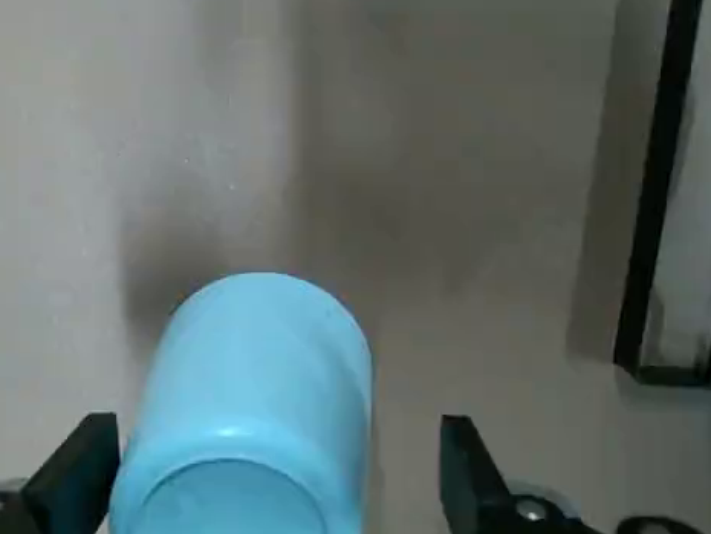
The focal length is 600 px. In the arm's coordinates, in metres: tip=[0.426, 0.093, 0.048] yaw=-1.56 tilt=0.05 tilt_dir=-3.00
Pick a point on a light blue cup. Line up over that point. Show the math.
Light blue cup: at (242, 482)
Where the gripper would land: (283, 432)
Offset right in the image ≈ -0.006 m
Offset up in the image ≈ 0.008 m (measured in the arm's xy plane; from this camera angle, the point appears below the landing spot)
Image right, in the arm's axes = (cos(yaw), sin(yaw)) = (cos(-1.56), sin(-1.56)) = (0.011, -1.000)
Image up, in the arm's axes = (-sin(yaw), cos(yaw)) = (1.000, 0.011)
Move = offset right * image right + offset up * image up = -0.006 * (0.011, -1.000) + 0.008 * (1.000, 0.011) = (0.008, 0.006) m
Goal = tip + move = (0.426, 0.093) + (0.008, 0.006) = (0.434, 0.099) m
Distance to move = sqrt(0.008^2 + 0.006^2) = 0.010 m
Lined up already (within 0.02 m)? 0.010 < 0.02, so yes
